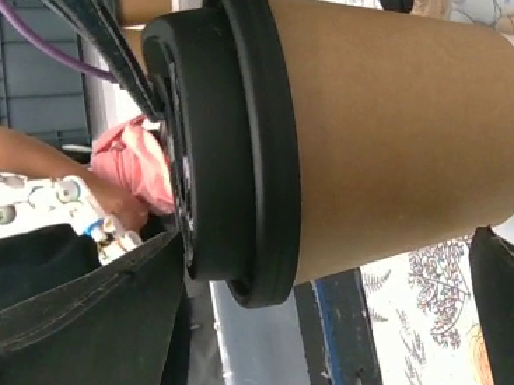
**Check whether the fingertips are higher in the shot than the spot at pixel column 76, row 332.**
yes

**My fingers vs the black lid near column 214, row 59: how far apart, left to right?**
2.5 centimetres left

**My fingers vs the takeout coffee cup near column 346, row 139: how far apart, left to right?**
0.5 centimetres right

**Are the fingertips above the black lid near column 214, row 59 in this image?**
no

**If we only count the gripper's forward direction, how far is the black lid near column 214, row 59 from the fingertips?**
1.6 centimetres

